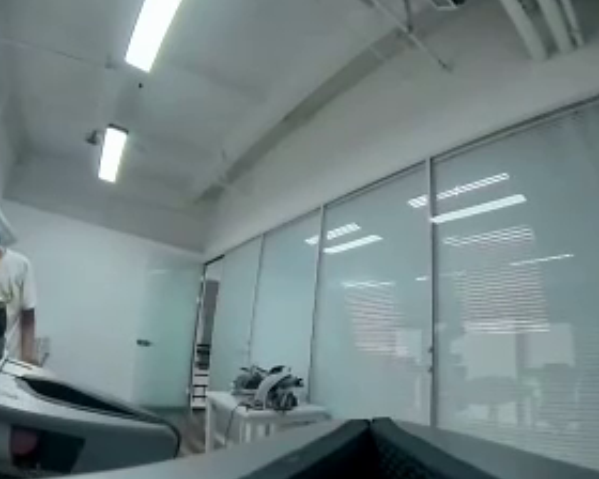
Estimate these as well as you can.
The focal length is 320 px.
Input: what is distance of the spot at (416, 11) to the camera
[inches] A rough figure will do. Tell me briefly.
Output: The spot at (416, 11) has a depth from the camera of 75in.
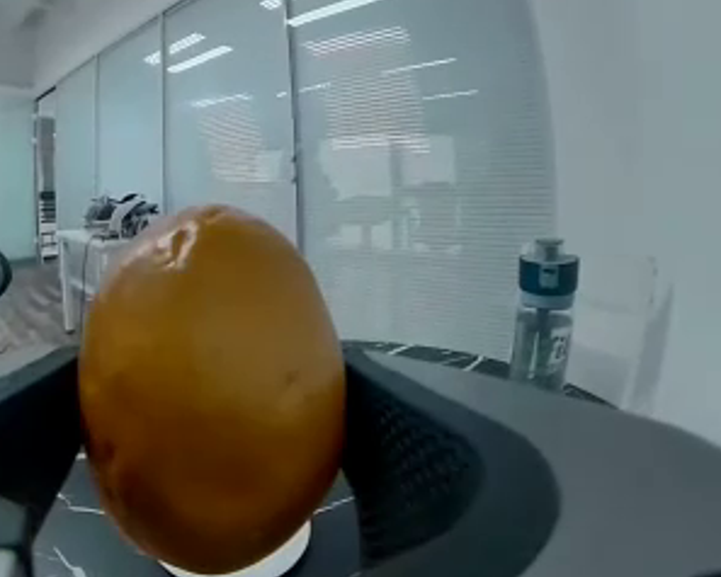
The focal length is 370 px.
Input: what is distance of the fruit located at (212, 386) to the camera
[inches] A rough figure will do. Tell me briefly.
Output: The fruit located at (212, 386) has a depth from the camera of 2in.
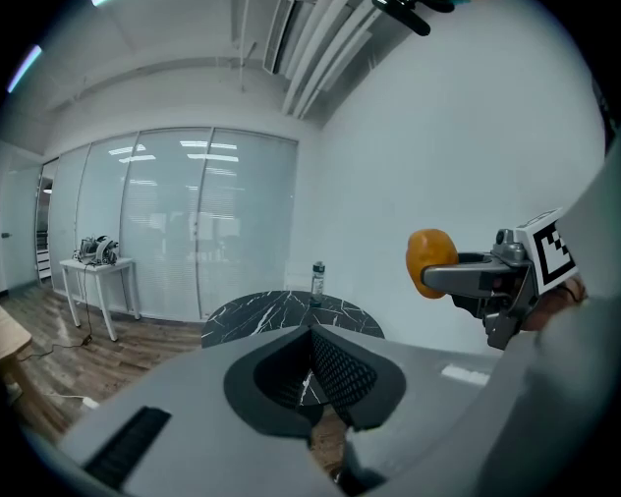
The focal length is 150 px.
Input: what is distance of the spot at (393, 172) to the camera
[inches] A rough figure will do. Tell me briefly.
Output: The spot at (393, 172) has a depth from the camera of 29in.
